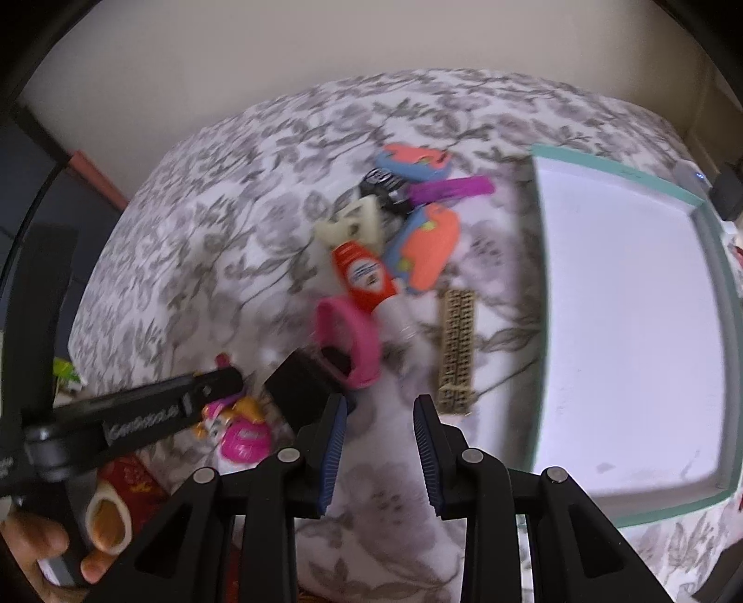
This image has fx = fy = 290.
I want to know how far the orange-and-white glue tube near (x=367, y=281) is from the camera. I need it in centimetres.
Approx. 16.6 centimetres
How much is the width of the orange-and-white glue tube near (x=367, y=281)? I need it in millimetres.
Approx. 26 millimetres
